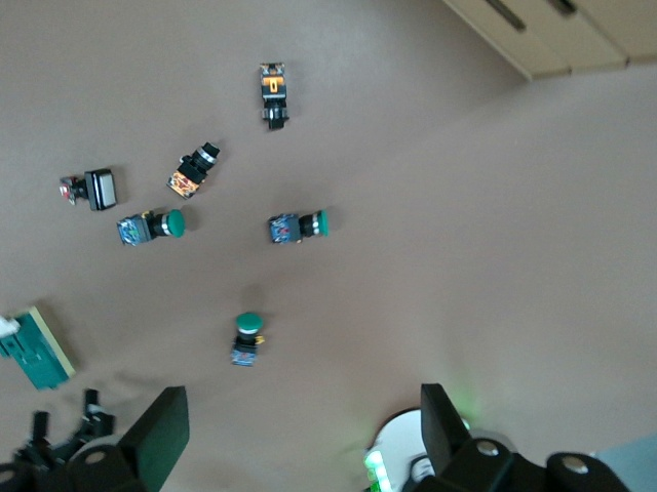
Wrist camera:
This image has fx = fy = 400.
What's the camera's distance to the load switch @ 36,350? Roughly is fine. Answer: 0.56 metres
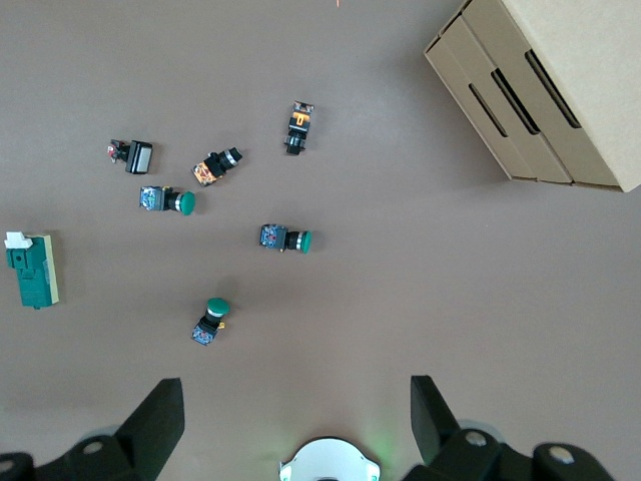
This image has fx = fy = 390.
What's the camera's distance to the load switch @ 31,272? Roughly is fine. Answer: 0.63 metres
